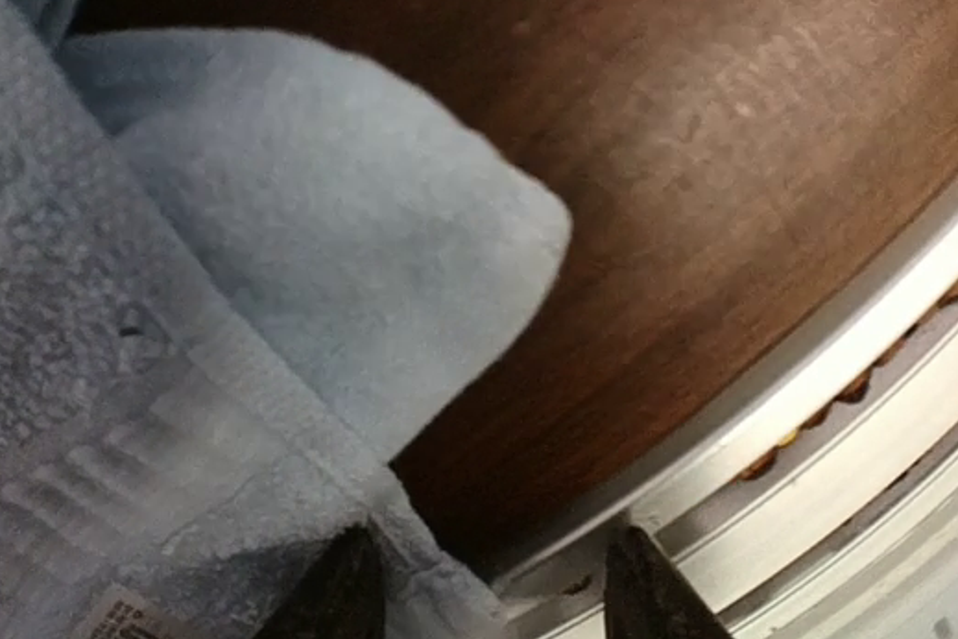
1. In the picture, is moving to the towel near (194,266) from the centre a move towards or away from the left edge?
towards
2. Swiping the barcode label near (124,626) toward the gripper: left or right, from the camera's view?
right
